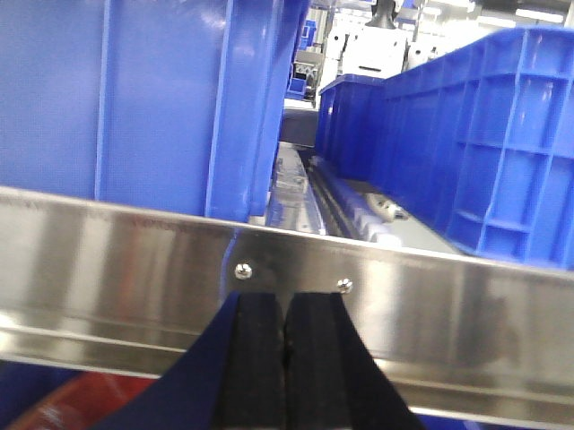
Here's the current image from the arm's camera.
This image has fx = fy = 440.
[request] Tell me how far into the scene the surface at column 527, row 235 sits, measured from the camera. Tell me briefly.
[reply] Approximately 30.2 cm.
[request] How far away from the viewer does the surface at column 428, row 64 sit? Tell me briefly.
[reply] Estimated at 46.1 cm.
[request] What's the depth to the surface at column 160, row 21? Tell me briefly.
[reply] 24.1 cm from the camera.
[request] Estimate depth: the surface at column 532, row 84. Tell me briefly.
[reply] Roughly 29.1 cm from the viewpoint.
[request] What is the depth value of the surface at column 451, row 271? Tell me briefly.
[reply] Somewhere near 24.5 cm.
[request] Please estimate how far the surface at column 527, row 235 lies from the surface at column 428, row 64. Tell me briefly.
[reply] Looks like 22.8 cm.
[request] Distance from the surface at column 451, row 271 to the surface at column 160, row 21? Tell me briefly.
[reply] Estimated: 20.9 cm.
